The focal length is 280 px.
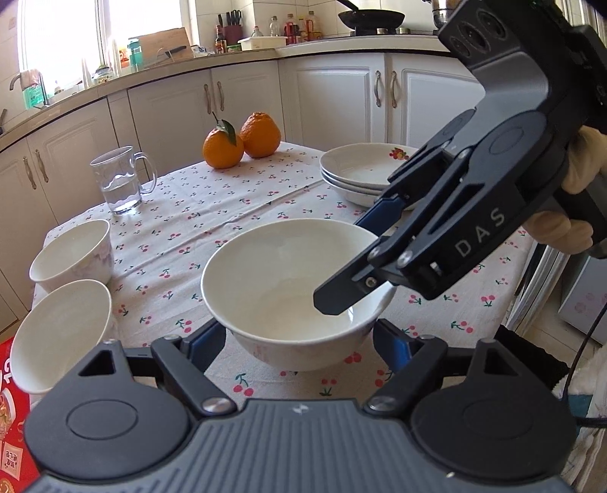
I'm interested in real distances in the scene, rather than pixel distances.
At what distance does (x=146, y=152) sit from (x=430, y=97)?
3.623ft

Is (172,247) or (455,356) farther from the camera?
(172,247)

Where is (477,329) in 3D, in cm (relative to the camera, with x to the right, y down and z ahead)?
(13.3, 5.6, 17.8)

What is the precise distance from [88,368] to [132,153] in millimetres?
412

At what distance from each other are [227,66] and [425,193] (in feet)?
4.111

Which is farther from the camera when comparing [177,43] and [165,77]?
[177,43]

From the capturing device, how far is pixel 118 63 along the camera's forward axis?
988 millimetres

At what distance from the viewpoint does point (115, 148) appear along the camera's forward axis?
2.932 ft

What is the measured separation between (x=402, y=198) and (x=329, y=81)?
3.678 feet

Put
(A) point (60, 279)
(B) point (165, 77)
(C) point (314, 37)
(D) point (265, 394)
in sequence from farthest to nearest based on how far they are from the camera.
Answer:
(C) point (314, 37) > (B) point (165, 77) > (A) point (60, 279) > (D) point (265, 394)

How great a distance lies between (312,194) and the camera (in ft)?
1.242

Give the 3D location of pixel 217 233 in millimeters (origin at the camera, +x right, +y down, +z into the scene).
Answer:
(-95, -25, 315)

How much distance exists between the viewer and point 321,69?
1033 millimetres

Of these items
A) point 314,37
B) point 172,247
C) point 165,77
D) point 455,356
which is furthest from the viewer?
point 314,37

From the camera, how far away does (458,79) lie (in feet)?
2.158

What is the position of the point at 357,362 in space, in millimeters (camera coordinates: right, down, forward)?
(38, 71, 174)

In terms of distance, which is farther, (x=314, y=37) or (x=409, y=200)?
(x=314, y=37)

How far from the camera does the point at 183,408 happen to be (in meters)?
0.054

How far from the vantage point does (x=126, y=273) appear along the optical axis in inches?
10.47

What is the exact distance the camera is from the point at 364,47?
792 millimetres

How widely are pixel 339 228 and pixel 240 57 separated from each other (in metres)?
1.241

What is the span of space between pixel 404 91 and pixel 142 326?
40.25 inches

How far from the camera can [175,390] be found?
0.068 m
